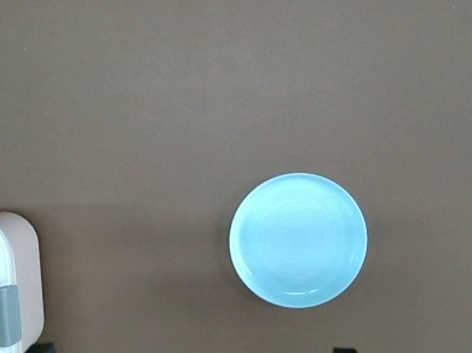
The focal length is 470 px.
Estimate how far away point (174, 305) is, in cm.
66.2
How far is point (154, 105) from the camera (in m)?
0.634
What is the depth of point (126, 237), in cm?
65.3
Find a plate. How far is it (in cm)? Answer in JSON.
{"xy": [297, 235], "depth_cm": 64.0}
